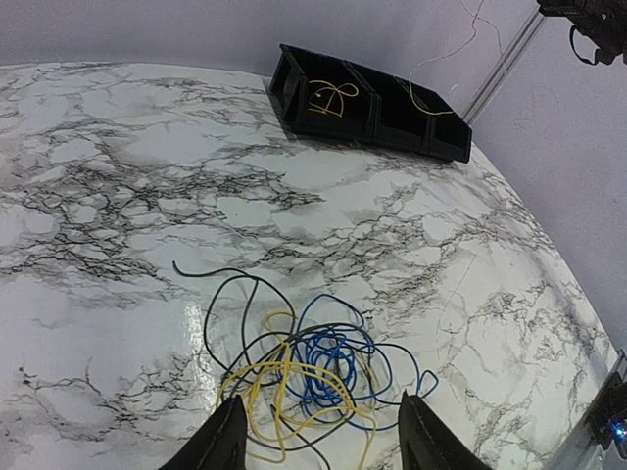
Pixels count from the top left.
the spot at pixel (327, 88) vs the spot at pixel (280, 245) depth delta = 14.1 centimetres
range to the spot at pixel (72, 62) = 38.2 centimetres
depth of the spot at pixel (448, 290) = 36.6 centimetres
the spot at pixel (225, 392) depth value = 20.8 centimetres
depth of the spot at pixel (444, 220) = 45.8 centimetres
range to the spot at pixel (445, 26) = 58.7 centimetres
true distance the spot at pixel (448, 290) to the spot at pixel (72, 62) = 66.0 centimetres
